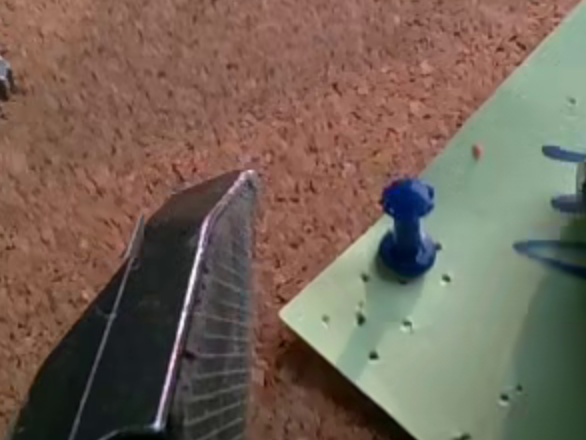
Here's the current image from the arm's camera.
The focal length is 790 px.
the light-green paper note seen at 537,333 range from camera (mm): 97
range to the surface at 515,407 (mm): 92
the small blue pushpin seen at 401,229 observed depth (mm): 98
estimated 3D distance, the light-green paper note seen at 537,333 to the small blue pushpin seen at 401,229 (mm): 21
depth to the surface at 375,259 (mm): 106
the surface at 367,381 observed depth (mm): 97
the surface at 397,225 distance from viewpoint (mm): 98
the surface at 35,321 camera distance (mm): 108
